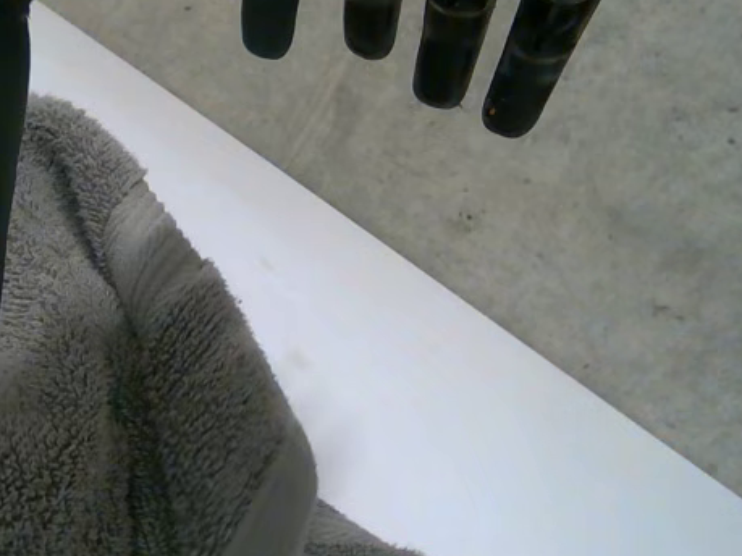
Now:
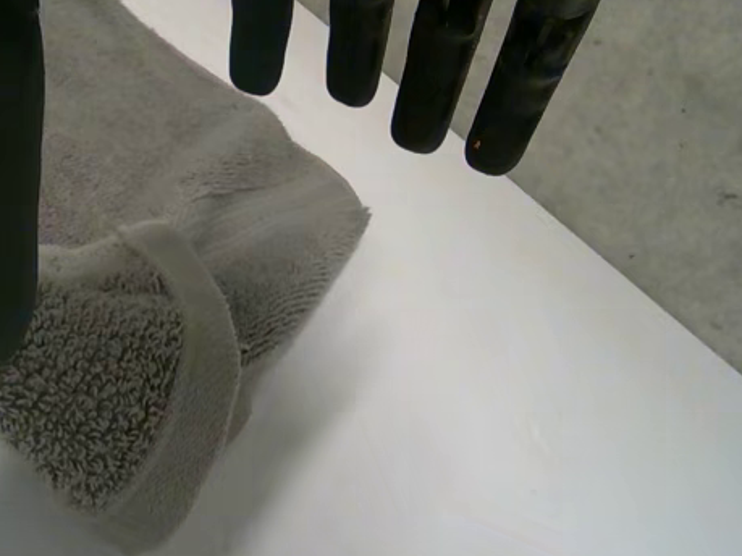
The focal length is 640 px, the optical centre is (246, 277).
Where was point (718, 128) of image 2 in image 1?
[641, 250]
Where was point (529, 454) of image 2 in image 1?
out of view
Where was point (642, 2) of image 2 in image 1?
[560, 147]
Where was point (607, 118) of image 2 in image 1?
[545, 245]
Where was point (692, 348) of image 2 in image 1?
[654, 450]
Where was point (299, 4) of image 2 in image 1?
[258, 155]
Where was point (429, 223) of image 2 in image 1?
[408, 365]
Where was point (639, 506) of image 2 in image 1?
out of view
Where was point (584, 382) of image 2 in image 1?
[570, 507]
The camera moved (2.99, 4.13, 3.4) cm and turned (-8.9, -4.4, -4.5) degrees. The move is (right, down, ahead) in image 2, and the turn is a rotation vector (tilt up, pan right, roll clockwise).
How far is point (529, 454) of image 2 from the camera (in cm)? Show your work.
In image 1: out of view, so can't triangulate
Depth by eye ≈ 30.8 cm
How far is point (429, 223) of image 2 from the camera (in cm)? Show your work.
In image 1: (408, 365)
Lens distortion: small
With the camera's turn undone = (408, 365) rotated by (8.9, 4.4, 4.5) degrees = (456, 280)
Parallax in y = 280 - 223 = 57 px
Pixels from centre = 280 - 277 = 3 px
Depth = (focal length × move down - pixels from centre × move ahead) / parallax = (640 × 4.13 - 3 × 3.4) / 57 = (2643.2 - 10.2) / 57 = 2633 / 57 = 46.2 cm
